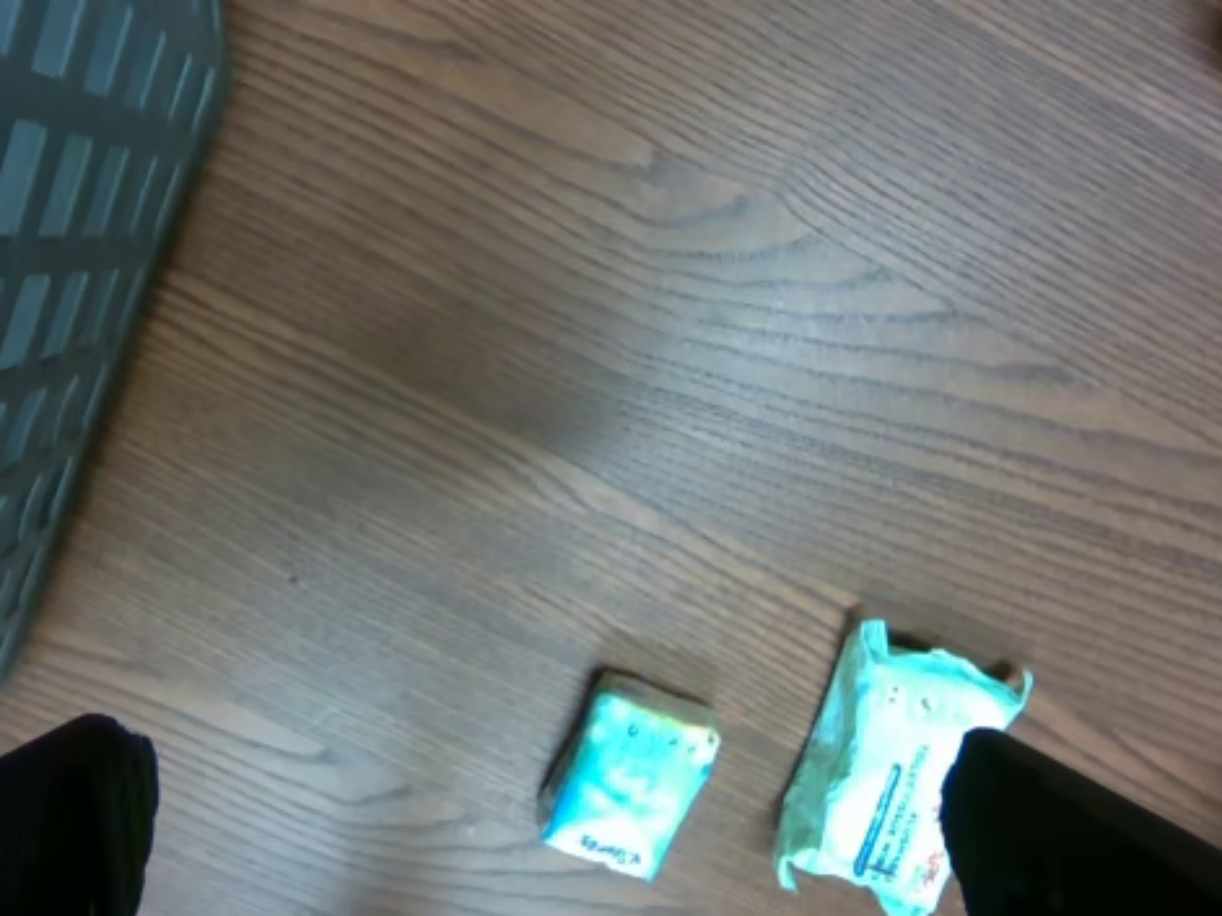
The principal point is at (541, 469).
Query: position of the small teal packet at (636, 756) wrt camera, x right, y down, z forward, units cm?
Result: (3.8, 11.5, 33.7)
